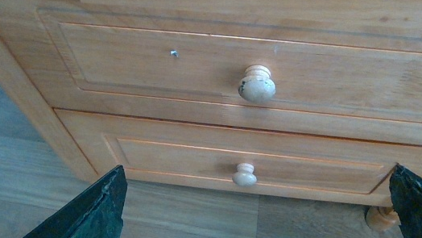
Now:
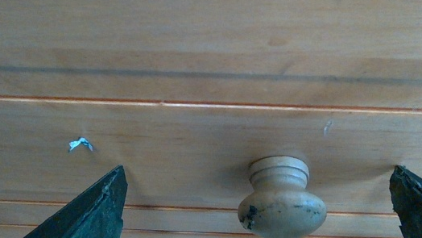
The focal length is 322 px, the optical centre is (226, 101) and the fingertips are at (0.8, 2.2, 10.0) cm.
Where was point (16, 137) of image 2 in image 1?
[146, 49]
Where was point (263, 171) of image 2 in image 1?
[250, 71]
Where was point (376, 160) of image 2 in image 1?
[299, 70]
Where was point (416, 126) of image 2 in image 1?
[312, 50]
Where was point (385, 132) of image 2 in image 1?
[300, 53]
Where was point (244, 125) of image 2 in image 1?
[242, 47]
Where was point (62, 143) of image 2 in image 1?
[165, 53]
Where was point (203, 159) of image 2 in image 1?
[224, 65]
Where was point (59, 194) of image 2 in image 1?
[150, 88]
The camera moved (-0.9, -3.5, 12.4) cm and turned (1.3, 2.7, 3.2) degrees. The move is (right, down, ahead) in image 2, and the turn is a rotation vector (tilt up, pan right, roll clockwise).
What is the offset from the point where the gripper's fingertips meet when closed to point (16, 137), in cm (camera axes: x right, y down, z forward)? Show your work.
In image 1: (146, 49)
Lens distortion: small
Without the rotation = (146, 49) rotated by (-1.3, -2.7, -3.2) degrees = (127, 61)
Parallax in x = 127 - 16 = 111 px
Pixels from centre = 127 - 226 = -99 px
Depth = (focal length × move right - pixels from centre × move ahead) / parallax = (322 × (-0.9) - (-99) × 12.4) / 111 = (-289.8 - (-1227.6)) / 111 = 937.8 / 111 = 8.4 cm
Right of the camera = (x - centre x) × depth / focal length = (16 - 226) × 8.4 / 322 = -5.5 cm
Down from the camera = (y - centre y) × depth / focal length = (137 - 101) × 8.4 / 322 = 0.9 cm
Offset = (right, down, depth) - fingertips = (-5.5, 0.9, 8.4) - (0.8, 2.2, 10.0) = (-6.3, -1.3, -1.6) cm
Between the fingers? no
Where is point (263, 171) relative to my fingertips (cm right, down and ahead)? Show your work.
In image 1: (250, 71)
Lens distortion: small
Without the rotation = (250, 71) rotated by (-1.3, -2.7, -3.2) degrees = (233, 78)
Parallax in y = 78 - 171 = -93 px
Pixels from centre = 78 - 101 = -23 px
Depth = (focal length × move down - pixels from centre × move ahead) / parallax = (322 × (-3.5) - (-23) × 12.4) / (-93) = (-1127 - (-285.2)) / (-93) = -841.8 / (-93) = 9.1 cm
Right of the camera = (x - centre x) × depth / focal length = (263 - 226) × 9.1 / 322 = 1.0 cm
Down from the camera = (y - centre y) × depth / focal length = (171 - 101) × 9.1 / 322 = 2.0 cm
Offset = (right, down, depth) - fingertips = (1.0, 2.0, 9.1) - (0.8, 2.2, 10.0) = (0.2, -0.2, -0.9) cm
Between the fingers? yes
